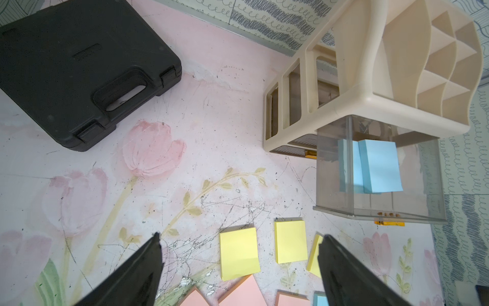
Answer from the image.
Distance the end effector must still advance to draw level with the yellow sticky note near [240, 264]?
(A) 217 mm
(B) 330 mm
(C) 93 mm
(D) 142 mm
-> D
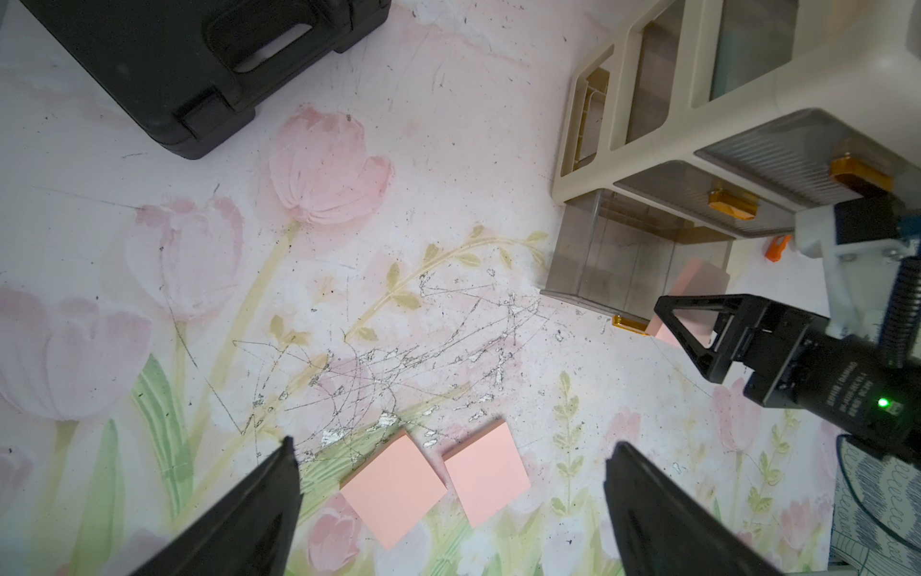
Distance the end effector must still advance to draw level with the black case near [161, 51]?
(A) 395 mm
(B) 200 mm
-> B
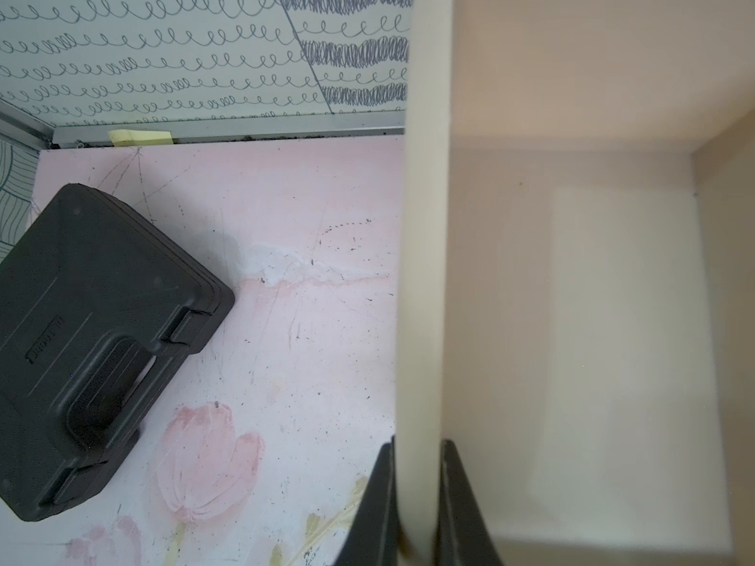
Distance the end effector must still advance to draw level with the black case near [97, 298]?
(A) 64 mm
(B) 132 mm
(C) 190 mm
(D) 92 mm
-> C
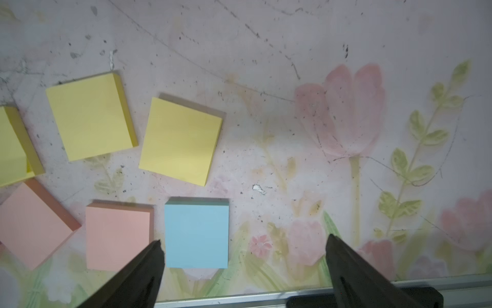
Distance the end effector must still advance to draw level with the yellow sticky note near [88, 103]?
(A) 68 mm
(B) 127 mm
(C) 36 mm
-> B
